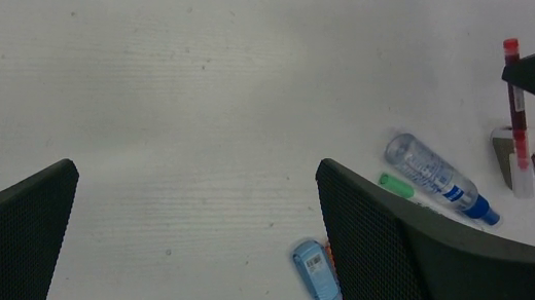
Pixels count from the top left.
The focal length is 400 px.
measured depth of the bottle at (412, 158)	34cm
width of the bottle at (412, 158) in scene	3cm
